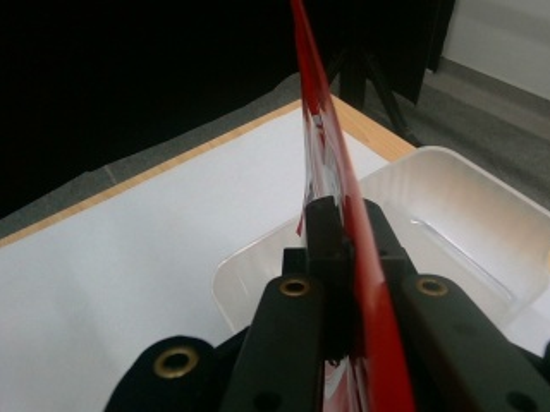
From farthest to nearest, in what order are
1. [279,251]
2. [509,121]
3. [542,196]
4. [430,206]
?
[509,121] > [542,196] > [430,206] > [279,251]

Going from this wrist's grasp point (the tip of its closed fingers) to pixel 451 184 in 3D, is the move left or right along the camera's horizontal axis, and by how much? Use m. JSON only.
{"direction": "right", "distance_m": 0.139}

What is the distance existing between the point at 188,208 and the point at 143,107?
93.3 centimetres

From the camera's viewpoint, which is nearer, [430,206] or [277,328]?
[277,328]

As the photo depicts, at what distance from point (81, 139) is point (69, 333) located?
1.004 meters

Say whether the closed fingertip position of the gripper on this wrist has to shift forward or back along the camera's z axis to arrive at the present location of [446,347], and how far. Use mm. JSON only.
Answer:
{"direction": "back", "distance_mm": 58}

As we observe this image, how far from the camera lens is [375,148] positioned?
0.482 meters

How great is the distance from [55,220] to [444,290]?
1.560 feet

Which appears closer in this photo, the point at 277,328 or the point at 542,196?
the point at 277,328

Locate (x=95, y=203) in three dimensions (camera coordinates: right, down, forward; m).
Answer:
(-0.211, -0.003, 0.460)

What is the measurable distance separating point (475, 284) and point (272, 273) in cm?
15.6

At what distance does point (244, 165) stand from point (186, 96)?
3.049 feet

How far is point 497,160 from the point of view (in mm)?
1312

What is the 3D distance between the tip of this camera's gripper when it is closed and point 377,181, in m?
0.213

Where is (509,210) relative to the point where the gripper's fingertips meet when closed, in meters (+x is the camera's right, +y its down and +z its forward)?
(0.169, -0.003, 0.171)

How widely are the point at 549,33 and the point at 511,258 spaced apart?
1410 millimetres

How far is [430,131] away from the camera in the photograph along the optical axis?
57.52 inches

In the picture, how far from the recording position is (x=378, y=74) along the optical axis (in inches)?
55.51

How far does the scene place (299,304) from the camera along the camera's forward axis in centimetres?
6.7

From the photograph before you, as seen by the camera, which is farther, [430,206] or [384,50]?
[384,50]

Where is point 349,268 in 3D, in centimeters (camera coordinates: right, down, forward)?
(1.6, 1.4, 8.0)

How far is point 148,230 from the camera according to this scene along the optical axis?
1.366 feet

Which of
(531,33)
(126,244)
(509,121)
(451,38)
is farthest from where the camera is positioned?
(451,38)

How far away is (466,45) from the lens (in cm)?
153.6

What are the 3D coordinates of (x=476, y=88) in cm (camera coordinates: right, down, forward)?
(90.3, -52.7, 159.2)

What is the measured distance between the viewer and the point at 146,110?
49.51 inches

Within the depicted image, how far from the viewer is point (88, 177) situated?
139.8 cm
